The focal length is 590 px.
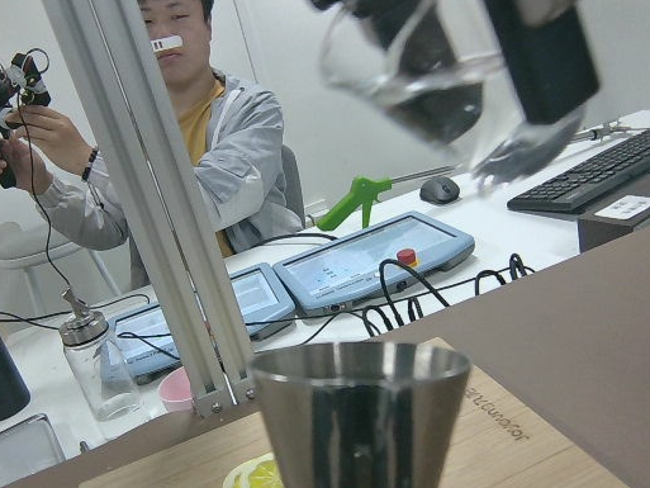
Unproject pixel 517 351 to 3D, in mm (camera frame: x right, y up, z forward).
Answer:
(167, -94, 512)

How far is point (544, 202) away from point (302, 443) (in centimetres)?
100.2

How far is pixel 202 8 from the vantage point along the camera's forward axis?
1.147 m

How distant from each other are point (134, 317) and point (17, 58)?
488 millimetres

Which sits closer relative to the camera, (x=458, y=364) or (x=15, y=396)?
(x=458, y=364)

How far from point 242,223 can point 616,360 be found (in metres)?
0.864

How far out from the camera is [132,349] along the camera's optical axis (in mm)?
865

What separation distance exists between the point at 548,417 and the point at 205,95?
0.989 meters

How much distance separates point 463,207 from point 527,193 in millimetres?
129

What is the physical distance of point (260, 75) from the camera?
7.789ft

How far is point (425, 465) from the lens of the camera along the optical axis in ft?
0.367

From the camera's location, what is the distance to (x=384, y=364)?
0.495ft

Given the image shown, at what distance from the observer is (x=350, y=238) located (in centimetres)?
107.8

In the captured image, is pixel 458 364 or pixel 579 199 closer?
pixel 458 364

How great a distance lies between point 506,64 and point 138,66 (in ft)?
0.851

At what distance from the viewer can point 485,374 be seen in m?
0.468

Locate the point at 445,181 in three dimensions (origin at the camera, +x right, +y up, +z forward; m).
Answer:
(0.251, 0.129, 1.243)

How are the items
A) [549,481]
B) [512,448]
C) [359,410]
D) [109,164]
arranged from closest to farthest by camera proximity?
1. [359,410]
2. [549,481]
3. [512,448]
4. [109,164]

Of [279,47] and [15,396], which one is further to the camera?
[279,47]

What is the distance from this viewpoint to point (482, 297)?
2.019 ft

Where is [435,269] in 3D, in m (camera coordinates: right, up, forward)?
(0.172, -0.040, 0.921)

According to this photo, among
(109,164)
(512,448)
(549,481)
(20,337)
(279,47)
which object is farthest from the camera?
(279,47)

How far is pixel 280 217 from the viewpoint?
1322mm
